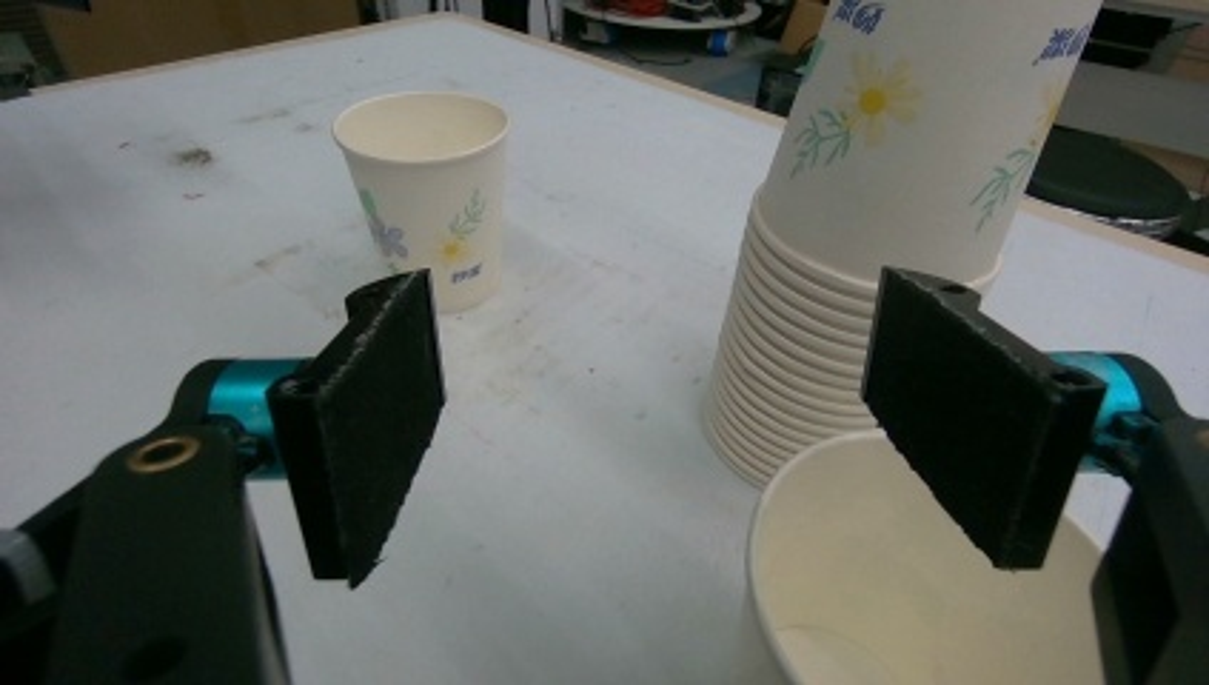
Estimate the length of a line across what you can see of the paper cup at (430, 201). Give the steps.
True size ≈ 5.8 cm
Edges: (360, 201), (500, 201)
Apparent size = 500 - 360 = 140 px
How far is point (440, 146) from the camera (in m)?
0.292
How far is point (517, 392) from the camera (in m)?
0.253
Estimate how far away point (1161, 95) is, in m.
1.413
